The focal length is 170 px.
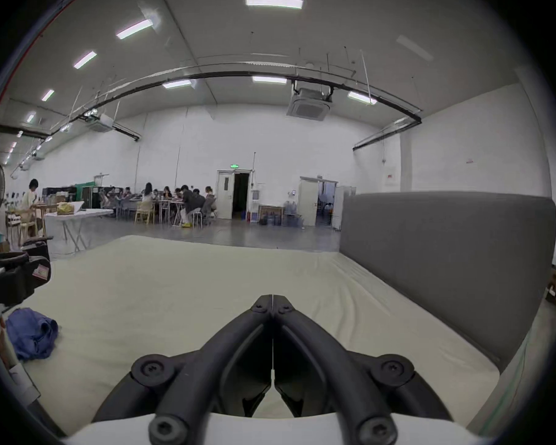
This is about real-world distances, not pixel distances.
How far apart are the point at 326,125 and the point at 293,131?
65.52 inches

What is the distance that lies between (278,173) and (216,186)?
277.3 centimetres

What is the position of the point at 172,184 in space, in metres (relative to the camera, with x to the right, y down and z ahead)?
(-4.778, -1.751, 6.832)

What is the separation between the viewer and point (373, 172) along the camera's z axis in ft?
25.564

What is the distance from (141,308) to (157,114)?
9803 mm

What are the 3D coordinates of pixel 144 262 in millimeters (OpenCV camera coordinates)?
(-754, 226, 779)

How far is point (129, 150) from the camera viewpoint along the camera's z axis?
6223 millimetres

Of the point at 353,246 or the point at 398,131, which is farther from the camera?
the point at 398,131

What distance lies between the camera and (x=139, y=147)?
630.9 cm

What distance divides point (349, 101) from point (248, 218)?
662.4 cm

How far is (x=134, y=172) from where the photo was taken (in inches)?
253.40

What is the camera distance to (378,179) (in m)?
7.863

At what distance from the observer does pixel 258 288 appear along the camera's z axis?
0.724 meters

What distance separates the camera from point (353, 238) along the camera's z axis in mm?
1237

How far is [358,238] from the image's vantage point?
3.812 ft

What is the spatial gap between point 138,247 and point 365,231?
1.608 metres

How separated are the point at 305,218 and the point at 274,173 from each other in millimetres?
2374

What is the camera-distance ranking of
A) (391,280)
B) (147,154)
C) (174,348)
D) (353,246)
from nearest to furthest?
(174,348) → (391,280) → (353,246) → (147,154)

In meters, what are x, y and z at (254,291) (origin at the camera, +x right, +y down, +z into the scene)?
(-0.099, 0.291, 0.697)

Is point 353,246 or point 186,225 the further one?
point 186,225

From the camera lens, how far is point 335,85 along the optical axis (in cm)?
302.9

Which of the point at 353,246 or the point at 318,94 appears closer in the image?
the point at 353,246

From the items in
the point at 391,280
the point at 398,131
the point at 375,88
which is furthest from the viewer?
the point at 398,131
